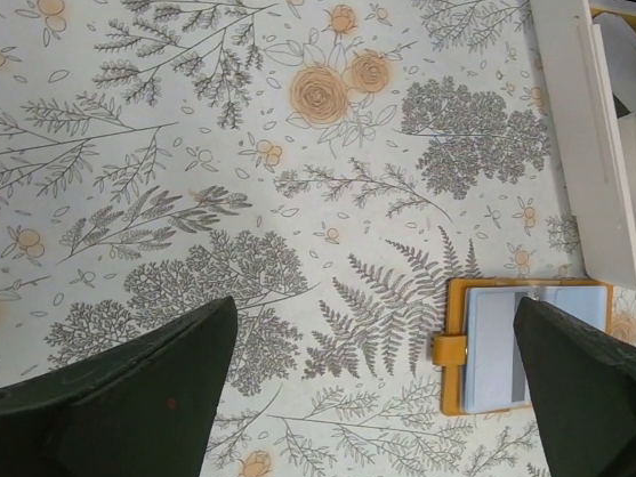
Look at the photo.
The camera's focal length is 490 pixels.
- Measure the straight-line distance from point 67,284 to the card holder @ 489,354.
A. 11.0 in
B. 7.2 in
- A
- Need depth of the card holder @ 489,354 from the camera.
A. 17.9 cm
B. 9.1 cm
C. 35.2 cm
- C
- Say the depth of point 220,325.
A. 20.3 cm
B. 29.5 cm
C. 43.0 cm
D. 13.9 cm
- D
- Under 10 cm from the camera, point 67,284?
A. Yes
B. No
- B
